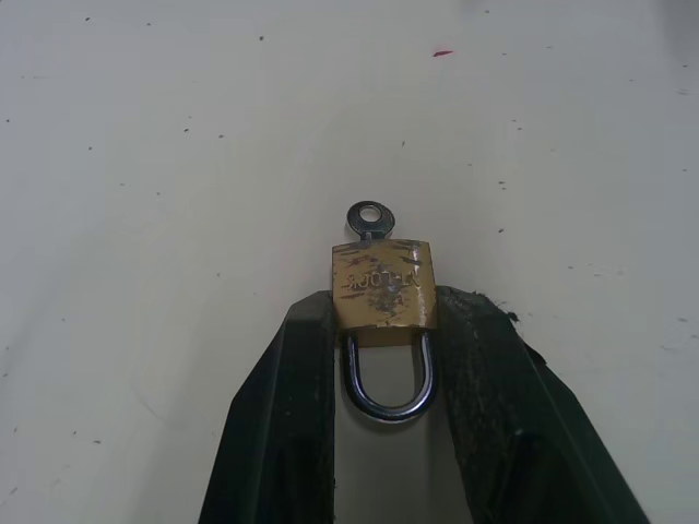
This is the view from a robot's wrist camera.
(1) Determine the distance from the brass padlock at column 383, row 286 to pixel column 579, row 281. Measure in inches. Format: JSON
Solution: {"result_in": 1.8}
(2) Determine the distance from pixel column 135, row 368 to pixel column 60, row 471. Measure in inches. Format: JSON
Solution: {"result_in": 1.0}
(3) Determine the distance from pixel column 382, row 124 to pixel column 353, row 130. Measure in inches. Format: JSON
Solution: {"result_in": 0.4}
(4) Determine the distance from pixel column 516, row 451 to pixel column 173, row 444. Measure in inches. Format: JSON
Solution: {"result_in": 2.7}
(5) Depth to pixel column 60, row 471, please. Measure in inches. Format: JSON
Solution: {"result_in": 3.5}
